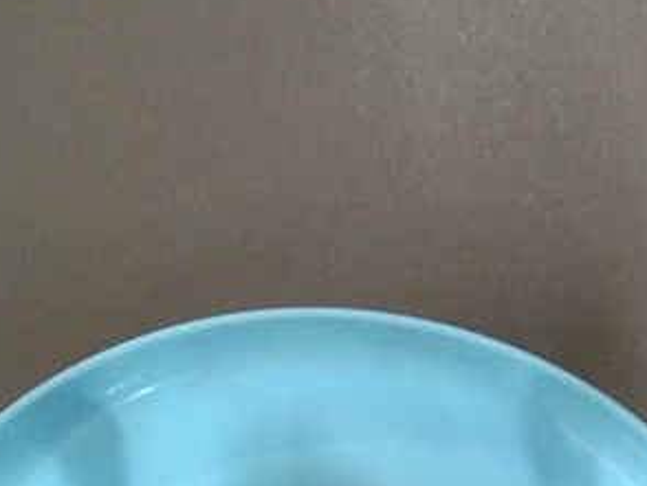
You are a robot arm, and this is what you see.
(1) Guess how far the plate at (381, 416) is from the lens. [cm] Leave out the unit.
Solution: 16.5
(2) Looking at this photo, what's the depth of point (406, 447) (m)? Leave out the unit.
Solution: 0.165
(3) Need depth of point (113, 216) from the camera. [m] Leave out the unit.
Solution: 0.176
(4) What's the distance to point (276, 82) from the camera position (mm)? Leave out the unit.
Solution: 172
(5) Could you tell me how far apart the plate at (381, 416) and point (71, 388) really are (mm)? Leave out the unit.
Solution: 58
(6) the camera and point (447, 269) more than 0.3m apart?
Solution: no
